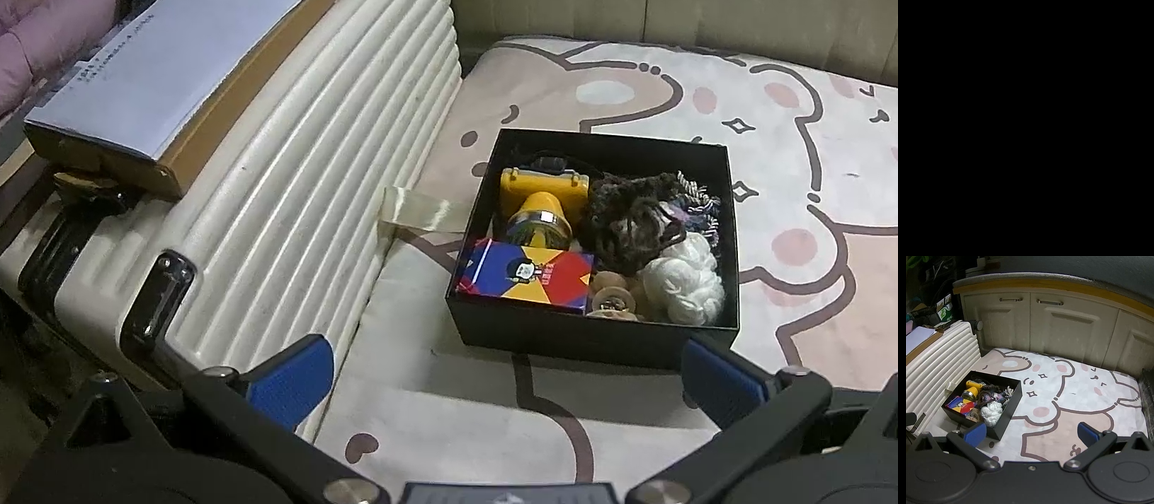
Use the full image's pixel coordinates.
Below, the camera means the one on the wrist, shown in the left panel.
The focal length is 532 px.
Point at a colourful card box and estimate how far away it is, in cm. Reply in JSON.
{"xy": [525, 281], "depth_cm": 37.2}
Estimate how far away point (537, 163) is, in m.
0.44
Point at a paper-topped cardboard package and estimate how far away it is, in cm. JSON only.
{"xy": [176, 69], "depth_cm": 27.6}
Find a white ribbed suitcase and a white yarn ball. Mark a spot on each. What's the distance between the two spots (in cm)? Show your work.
White ribbed suitcase: at (311, 153), depth ≈ 34.4 cm
White yarn ball: at (686, 283), depth ≈ 33.4 cm
Difference across the image ≈ 26.7 cm
Depth difference = 34.4 − 33.4 = 1.0 cm
Straight-line distance = √(difference across the image² + depth difference²) = √(26.7² + 1.0²) = 26.7 cm
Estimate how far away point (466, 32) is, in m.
0.70
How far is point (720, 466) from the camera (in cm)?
6.5
